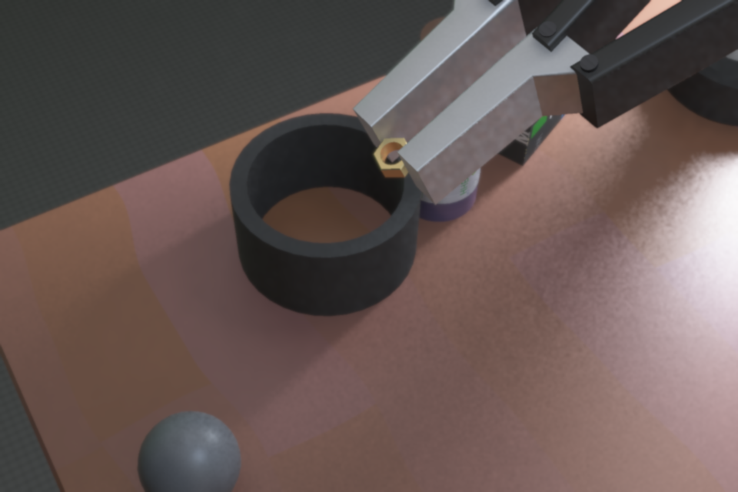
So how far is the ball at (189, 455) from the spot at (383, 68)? around 1.314 meters
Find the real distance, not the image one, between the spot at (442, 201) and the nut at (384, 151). around 0.240 meters
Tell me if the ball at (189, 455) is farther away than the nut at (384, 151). yes
